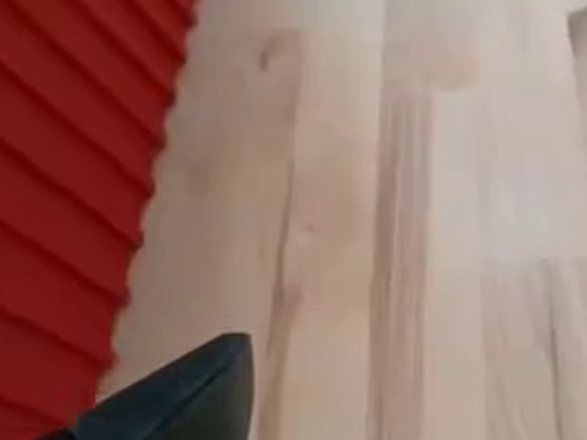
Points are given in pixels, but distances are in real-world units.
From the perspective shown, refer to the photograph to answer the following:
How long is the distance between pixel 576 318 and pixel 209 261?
0.173 m

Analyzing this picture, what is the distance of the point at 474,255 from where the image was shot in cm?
28.4

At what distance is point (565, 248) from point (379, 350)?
0.081 m

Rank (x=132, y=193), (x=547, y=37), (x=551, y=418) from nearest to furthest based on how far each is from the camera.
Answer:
1. (x=551, y=418)
2. (x=547, y=37)
3. (x=132, y=193)

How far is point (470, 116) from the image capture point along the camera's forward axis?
321 millimetres

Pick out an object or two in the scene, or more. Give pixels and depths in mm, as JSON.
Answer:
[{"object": "wooden table", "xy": [517, 150], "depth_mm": 300}]

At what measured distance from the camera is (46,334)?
1.049 ft

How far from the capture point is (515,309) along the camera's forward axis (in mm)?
263

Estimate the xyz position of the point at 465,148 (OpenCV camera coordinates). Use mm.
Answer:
(75, -31, 314)

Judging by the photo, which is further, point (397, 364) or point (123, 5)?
point (123, 5)

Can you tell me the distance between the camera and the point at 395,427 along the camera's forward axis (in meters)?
0.263

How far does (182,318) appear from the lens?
342mm

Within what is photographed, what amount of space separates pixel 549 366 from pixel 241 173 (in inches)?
7.35

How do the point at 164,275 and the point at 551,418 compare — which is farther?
the point at 164,275

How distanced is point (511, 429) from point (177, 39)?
0.302m

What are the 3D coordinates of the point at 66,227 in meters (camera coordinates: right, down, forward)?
(-0.097, 0.004, 0.339)

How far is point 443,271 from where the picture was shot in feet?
0.943

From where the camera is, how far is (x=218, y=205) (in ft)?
1.215
